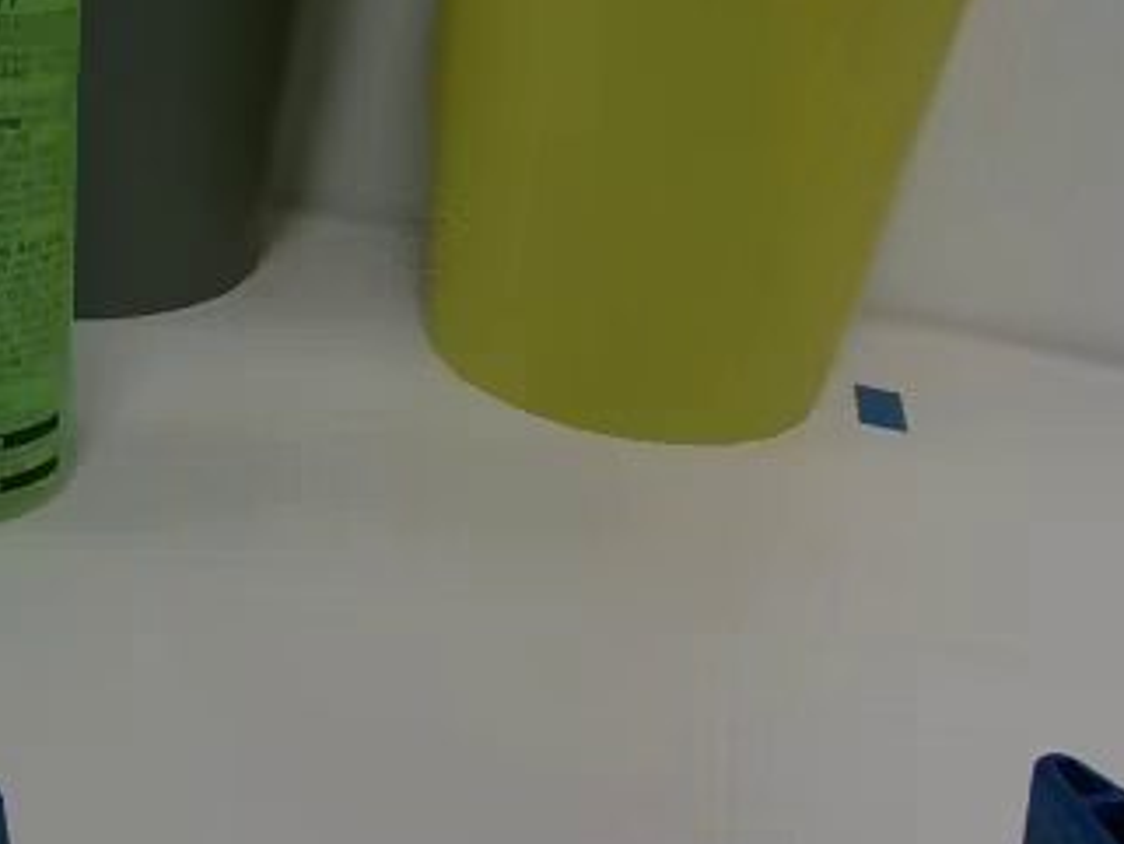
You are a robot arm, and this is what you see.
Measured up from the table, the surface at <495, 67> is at 4.5 in.
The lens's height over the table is 8.2 in.
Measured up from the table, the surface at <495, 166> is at 3.2 in.
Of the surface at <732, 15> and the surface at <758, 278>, the surface at <732, 15> is higher.
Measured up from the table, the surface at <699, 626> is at 0.0 in.
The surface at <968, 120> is 3.8 in above the table.
